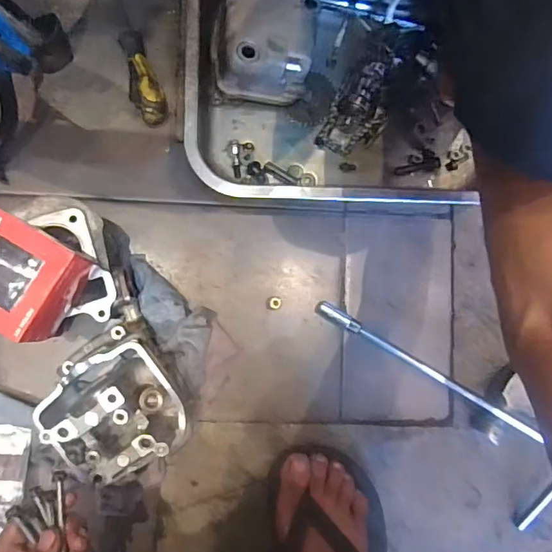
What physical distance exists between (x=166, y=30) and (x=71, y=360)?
37.0cm

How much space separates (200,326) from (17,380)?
228mm

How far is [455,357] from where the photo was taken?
0.554 m

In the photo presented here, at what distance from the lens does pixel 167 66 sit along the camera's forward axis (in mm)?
522

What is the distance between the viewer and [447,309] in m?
0.554

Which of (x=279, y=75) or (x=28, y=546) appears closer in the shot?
(x=28, y=546)

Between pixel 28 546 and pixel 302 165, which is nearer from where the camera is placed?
pixel 28 546

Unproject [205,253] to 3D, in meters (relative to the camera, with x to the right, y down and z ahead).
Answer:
(-0.079, -0.025, 0.518)

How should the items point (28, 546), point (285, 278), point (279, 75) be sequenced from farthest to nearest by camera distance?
point (285, 278), point (279, 75), point (28, 546)

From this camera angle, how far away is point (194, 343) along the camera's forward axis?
47.1 cm

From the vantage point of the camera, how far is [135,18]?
1.621 feet

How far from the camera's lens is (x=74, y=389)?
48.0 cm

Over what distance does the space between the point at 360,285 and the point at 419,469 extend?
0.209 metres

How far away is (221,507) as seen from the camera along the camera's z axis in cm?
50.7

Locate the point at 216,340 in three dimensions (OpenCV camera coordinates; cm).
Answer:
(-6.6, 7.0, 51.5)

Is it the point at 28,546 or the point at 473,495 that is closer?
the point at 28,546

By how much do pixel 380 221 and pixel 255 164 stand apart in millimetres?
156

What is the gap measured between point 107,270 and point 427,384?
36.8 centimetres

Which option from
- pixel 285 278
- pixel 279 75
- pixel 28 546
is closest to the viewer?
pixel 28 546

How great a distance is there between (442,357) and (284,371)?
178 millimetres

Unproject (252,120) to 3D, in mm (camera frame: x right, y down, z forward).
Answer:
(-27, -174, 528)

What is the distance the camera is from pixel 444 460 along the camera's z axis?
0.541 metres

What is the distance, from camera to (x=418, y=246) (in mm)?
554
